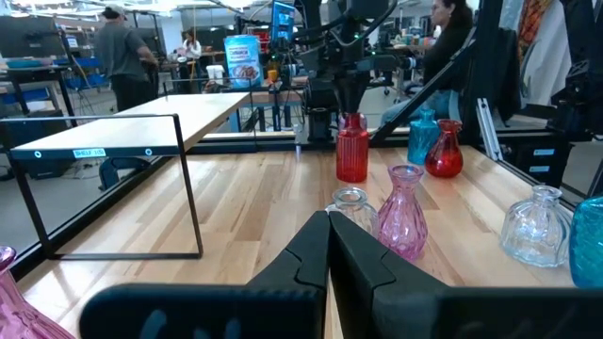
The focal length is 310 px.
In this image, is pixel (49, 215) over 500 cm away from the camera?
Nope
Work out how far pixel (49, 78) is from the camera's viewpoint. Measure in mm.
About 3450 mm
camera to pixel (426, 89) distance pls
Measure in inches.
About 27.8 in
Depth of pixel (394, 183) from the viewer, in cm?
About 33.9 cm
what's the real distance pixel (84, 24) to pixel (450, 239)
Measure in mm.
About 4822 mm
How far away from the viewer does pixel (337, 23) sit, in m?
About 0.485 m
